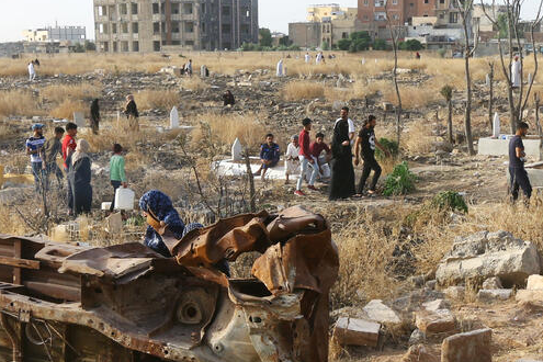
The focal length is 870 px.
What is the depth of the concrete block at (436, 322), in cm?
819.5
